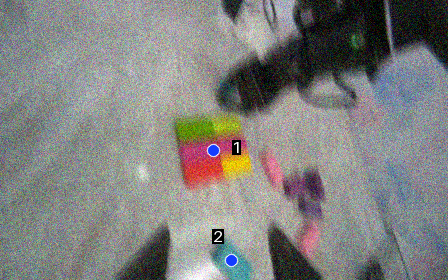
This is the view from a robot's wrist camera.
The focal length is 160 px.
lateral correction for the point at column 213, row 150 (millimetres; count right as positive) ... -11
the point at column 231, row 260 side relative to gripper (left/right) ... right
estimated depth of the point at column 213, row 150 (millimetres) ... 247
